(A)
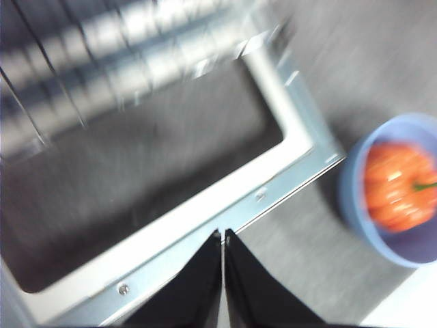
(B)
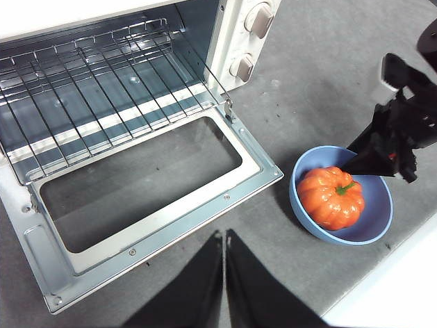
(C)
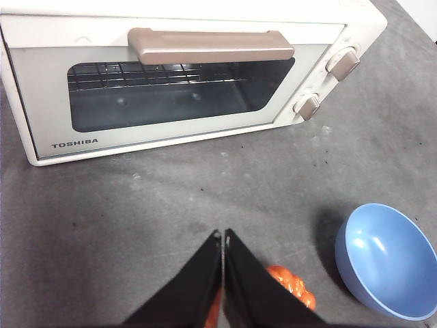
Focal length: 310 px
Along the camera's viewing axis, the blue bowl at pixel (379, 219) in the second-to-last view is 399mm out.
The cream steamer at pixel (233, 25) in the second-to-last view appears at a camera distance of 364mm.
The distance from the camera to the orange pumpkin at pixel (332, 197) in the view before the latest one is 394mm.
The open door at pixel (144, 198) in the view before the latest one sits 396mm from the camera.
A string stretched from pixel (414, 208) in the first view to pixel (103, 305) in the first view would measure 271mm.
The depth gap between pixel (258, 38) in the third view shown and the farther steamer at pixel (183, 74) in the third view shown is 173mm.
